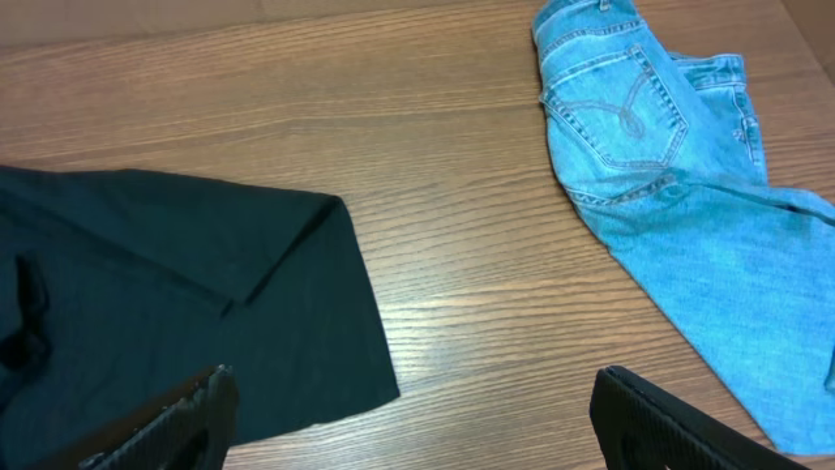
### what sideways move puts the gripper in line with the black fabric at (x=201, y=269)?
left by 20.9 centimeters

### What direction, left or right, puts the gripper in line with the jeans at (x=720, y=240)?
right

